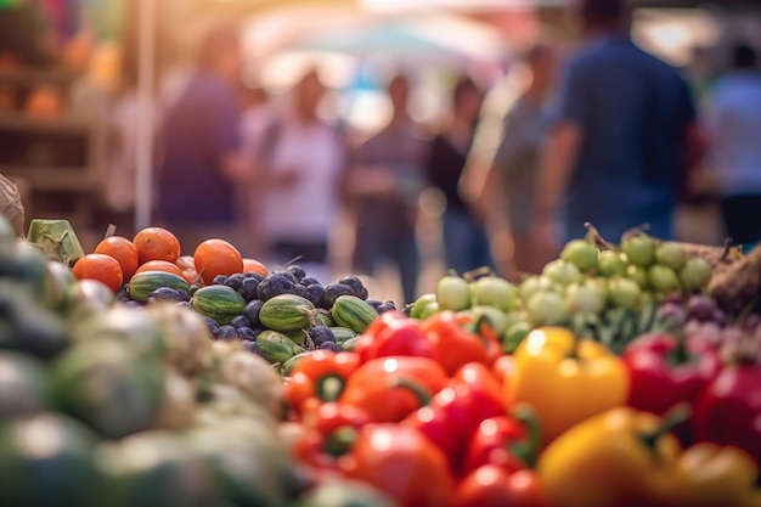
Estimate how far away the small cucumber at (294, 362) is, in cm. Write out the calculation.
Edge pixels: (283, 376), (309, 351)
True size: about 8.7 cm
Apparent size = sqrt((309 - 283)^2 + (376 - 351)^2) = 36 px
Focal length: about 1240 px
Depth = focal length * true size / apparent size = 1240 * 8.7 / 36 = 299.7 cm
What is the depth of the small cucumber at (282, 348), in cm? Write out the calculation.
Edge pixels: (257, 347), (302, 347)
True size: about 11.7 cm
Apparent size = 302 - 257 = 45 px
Depth = focal length * true size / apparent size = 1240 * 11.7 / 45 = 322.4 cm
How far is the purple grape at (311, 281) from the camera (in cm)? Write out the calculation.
Edge pixels: (299, 282), (318, 280)
True size: about 5.4 cm
Apparent size = sqrt((318 - 299)^2 + (282 - 280)^2) = 19 px
Depth = focal length * true size / apparent size = 1240 * 5.4 / 19 = 352.4 cm
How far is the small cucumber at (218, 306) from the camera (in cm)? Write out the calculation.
Edge pixels: (197, 290), (240, 314)
True size: about 13.3 cm
Apparent size = sqrt((240 - 197)^2 + (314 - 290)^2) = 49 px
Depth = focal length * true size / apparent size = 1240 * 13.3 / 49 = 336.6 cm
